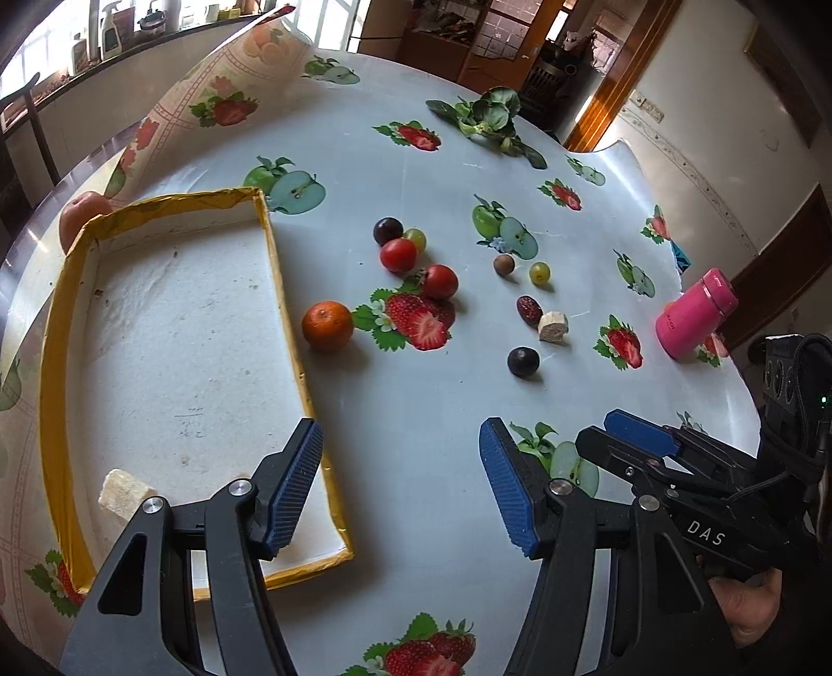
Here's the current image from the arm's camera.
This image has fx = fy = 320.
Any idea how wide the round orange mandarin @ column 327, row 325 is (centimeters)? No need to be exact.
4
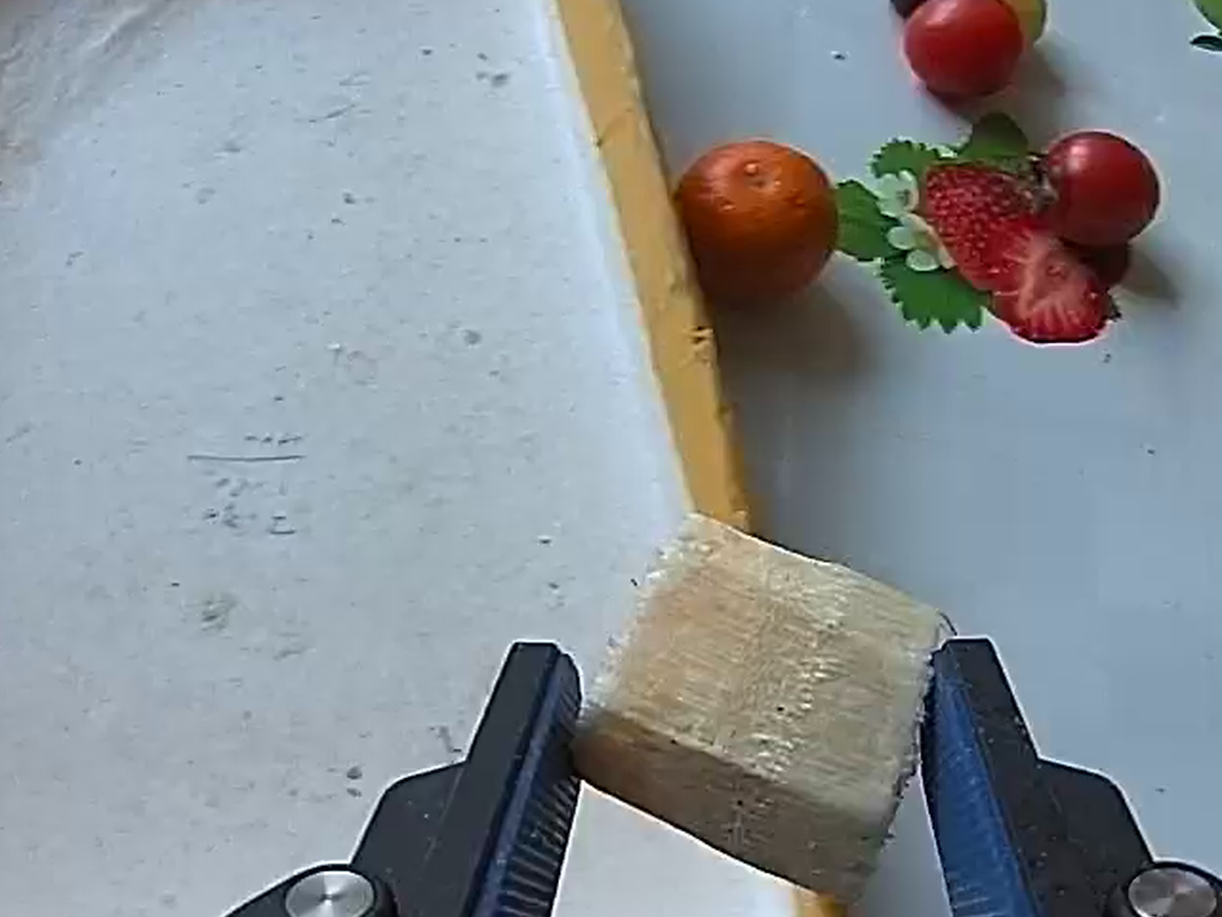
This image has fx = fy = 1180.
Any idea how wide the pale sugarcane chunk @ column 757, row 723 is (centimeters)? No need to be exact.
3
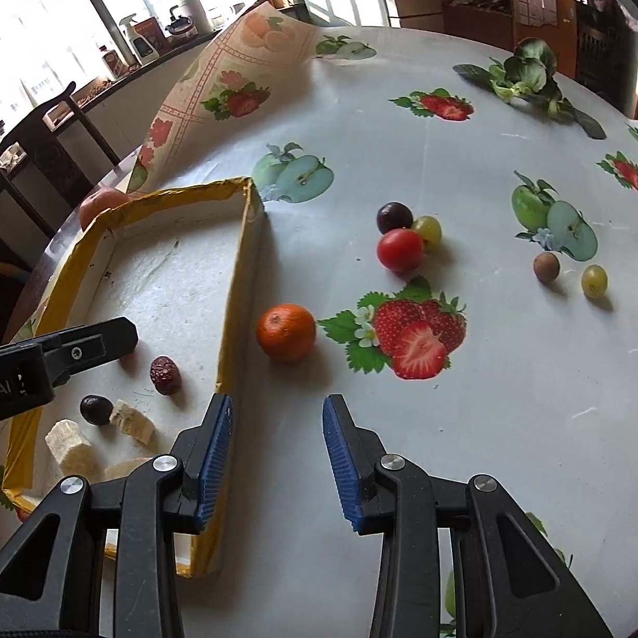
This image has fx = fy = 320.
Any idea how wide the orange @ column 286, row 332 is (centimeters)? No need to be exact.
4
